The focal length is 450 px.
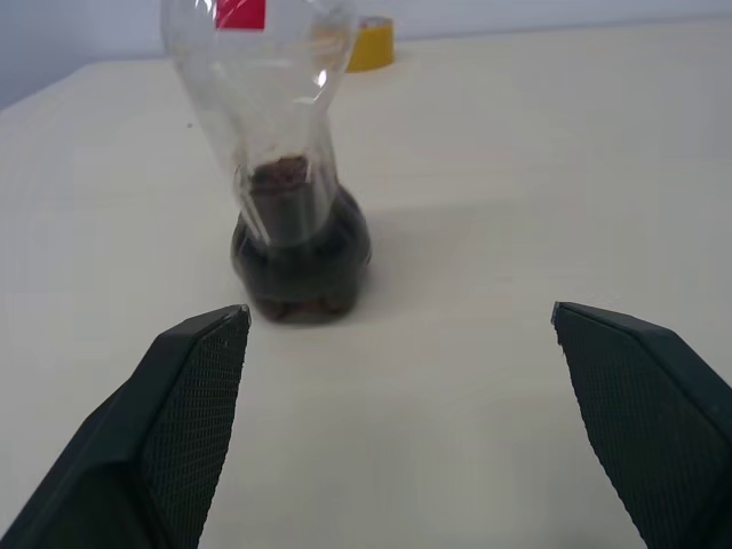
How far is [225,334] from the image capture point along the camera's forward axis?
8.7 cm

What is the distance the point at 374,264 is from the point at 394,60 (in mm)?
381

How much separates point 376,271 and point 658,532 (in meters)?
0.15

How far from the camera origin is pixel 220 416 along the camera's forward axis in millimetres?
82

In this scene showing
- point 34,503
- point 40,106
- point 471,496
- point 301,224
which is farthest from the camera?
point 40,106

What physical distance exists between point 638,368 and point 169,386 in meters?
0.07

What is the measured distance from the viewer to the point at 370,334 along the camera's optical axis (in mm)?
172

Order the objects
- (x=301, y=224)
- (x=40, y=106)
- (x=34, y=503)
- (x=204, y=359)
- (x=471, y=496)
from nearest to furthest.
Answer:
(x=34, y=503), (x=204, y=359), (x=471, y=496), (x=301, y=224), (x=40, y=106)

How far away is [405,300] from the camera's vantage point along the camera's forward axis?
0.19m

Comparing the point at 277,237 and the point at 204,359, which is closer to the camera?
the point at 204,359

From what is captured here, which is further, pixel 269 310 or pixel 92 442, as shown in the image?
pixel 269 310

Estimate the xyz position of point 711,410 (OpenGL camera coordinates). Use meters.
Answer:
(0.047, -0.017, -0.060)

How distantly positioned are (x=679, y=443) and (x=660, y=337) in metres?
0.02

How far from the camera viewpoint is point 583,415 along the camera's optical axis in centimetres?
9.0

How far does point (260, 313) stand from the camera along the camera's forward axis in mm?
185

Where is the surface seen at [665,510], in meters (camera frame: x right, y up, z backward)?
(0.045, -0.034, -0.067)

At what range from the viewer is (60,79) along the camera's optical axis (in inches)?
22.84

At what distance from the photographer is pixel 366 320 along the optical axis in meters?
0.18

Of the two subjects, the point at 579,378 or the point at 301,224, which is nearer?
the point at 579,378

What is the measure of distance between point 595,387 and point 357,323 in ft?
0.34

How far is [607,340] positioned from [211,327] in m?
0.07

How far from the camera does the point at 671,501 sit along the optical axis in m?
0.07

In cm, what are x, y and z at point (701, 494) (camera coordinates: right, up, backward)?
(4.5, -2.9, -6.0)
